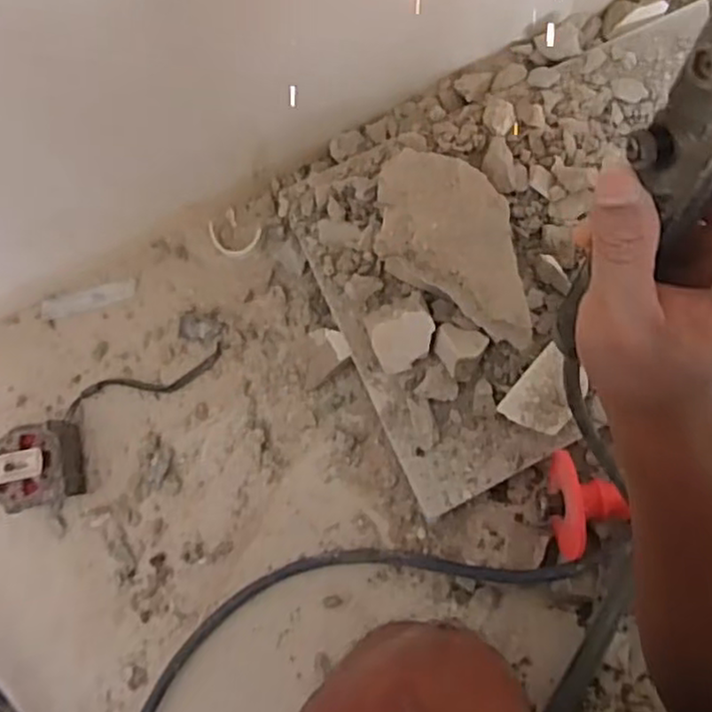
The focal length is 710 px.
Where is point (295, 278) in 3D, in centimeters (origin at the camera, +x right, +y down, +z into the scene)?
(-4.9, -7.5, 66.0)

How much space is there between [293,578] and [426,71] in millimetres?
433

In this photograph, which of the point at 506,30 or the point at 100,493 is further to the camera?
the point at 100,493

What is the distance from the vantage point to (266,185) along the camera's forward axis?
2.172ft

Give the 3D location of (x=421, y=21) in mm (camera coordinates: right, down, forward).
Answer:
(51, -268, 532)

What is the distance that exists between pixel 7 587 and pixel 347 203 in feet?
1.35

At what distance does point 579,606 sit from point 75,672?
395 millimetres

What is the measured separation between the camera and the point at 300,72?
1.788 feet

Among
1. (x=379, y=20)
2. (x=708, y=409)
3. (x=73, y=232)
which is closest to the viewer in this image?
(x=708, y=409)

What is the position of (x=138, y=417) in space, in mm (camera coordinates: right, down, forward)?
(-176, 43, 681)

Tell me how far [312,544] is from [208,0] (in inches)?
16.69

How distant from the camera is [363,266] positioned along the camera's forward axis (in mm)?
592

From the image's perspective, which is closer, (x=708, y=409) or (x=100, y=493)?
(x=708, y=409)

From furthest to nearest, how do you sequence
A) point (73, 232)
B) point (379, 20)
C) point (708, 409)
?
point (73, 232)
point (379, 20)
point (708, 409)

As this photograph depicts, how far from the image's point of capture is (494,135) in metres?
0.57

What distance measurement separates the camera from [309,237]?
1.991ft

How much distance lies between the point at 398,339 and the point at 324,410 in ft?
0.35

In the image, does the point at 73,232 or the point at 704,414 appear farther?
the point at 73,232

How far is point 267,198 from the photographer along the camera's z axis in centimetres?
67.4

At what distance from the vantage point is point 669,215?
8.94 inches

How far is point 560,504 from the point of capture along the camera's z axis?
53.9 cm

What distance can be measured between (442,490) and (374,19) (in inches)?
14.59

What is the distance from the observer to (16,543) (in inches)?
26.89
